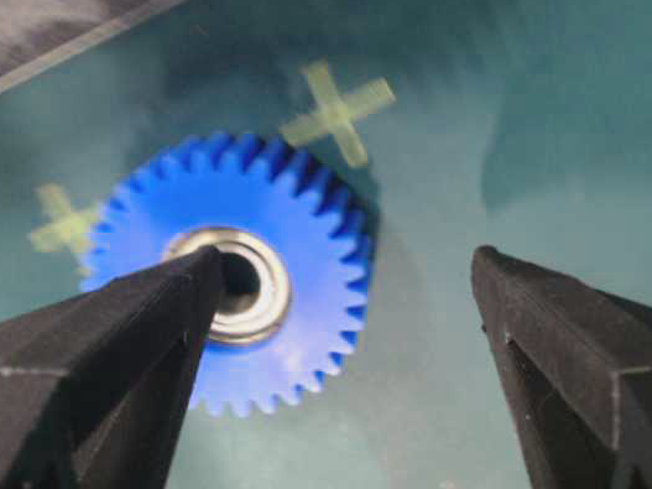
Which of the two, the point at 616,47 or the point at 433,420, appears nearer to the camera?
the point at 616,47

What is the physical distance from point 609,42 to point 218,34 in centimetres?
8.5

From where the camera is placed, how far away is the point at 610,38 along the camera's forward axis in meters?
0.168

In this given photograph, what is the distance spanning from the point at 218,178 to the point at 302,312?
0.036m

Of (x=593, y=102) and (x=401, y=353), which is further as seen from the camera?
(x=401, y=353)

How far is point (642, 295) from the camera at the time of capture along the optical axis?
187 millimetres

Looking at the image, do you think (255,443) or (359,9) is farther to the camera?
(255,443)

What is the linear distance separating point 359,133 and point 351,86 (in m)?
0.011

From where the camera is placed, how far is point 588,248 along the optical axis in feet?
0.606

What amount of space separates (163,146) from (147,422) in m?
0.082

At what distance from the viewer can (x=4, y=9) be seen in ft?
0.540

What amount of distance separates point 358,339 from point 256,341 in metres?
0.027

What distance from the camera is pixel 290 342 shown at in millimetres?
187

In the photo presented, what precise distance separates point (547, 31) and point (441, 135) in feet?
0.103

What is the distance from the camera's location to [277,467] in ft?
0.717

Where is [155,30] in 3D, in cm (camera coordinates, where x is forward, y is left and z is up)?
(18.1, 3.8, 4.8)

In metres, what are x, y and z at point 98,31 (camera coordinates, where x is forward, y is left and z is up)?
(0.169, 0.048, 0.045)

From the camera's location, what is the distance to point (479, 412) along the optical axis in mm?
203

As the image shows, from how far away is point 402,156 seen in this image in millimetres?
184

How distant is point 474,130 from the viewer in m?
0.179

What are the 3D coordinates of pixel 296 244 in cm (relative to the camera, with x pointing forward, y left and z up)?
(17.8, 0.7, 0.0)
